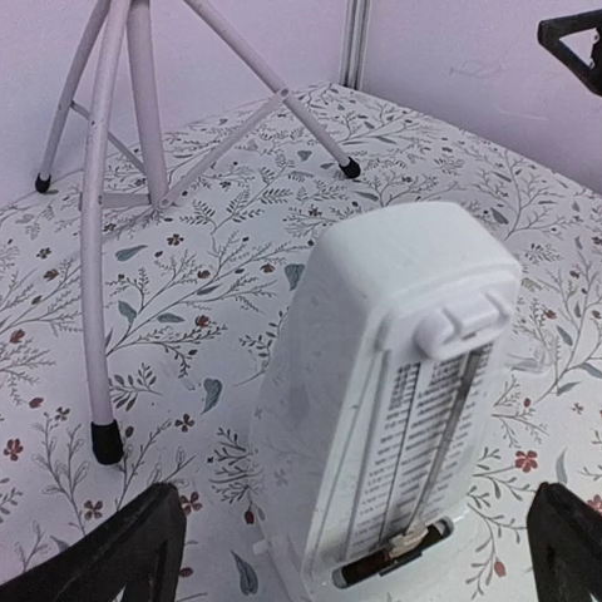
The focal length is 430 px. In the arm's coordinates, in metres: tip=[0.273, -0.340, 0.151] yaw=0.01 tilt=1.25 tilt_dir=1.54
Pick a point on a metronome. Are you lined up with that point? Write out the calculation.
Metronome: pixel (390, 389)
Going straight down, the gripper lands at: (342, 544)
Offset right in the picture: about 0.002 m
Offset up in the picture: about 0.016 m
Picture right, in the arm's axes = (cos(yaw), sin(yaw)) = (cos(0.01), sin(0.01)) = (1.000, 0.010)
Picture up, in the arm's axes = (-sin(yaw), cos(yaw)) = (-0.010, 1.000)
Move = offset right * picture right + offset up * picture up = 0.002 * (1.000, 0.010) + 0.016 * (-0.010, 1.000) = (0.002, 0.016) m
Target = tip + move = (0.273, -0.340) + (0.002, 0.016) = (0.275, -0.324) m
Distance to move = sqrt(0.002^2 + 0.016^2) = 0.016 m
Lined up (within 0.02 m)? 0.016 < 0.02, so yes
